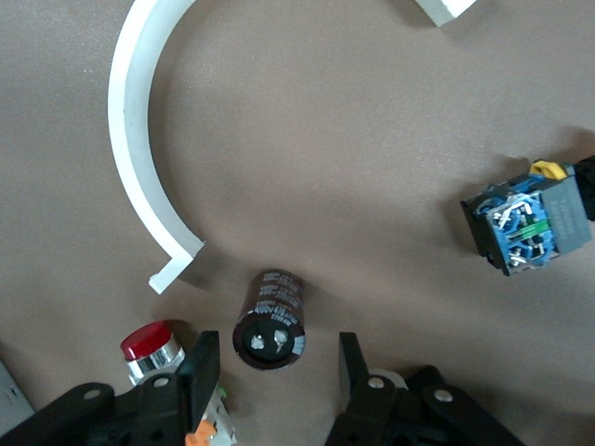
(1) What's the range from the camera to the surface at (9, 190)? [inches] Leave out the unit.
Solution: 7.0
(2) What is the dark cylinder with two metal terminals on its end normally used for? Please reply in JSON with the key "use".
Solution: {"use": "storing and releasing electrical charge in a circuit"}
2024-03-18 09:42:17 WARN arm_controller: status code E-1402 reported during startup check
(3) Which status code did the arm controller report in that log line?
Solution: The arm controller reported status code E-1402.
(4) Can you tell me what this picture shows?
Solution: A robot gripper's black fingers reach in over a plain greyish-brown surface where a curved white piece, a dark cylindrical component, a red-capped part and a block with blue and green details are lying.
